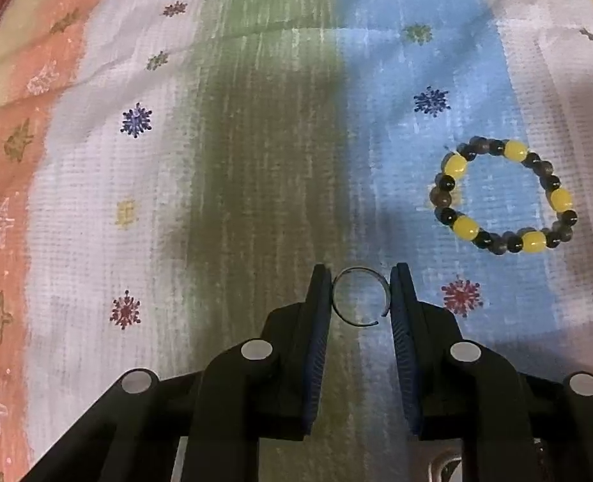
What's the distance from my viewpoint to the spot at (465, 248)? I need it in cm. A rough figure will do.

Around 20 centimetres

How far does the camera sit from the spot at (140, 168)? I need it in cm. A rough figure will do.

Around 23 centimetres

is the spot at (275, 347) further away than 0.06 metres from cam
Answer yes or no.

Yes

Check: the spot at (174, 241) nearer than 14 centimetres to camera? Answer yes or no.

No

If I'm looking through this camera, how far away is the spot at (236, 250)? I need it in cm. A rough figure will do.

Around 21 centimetres

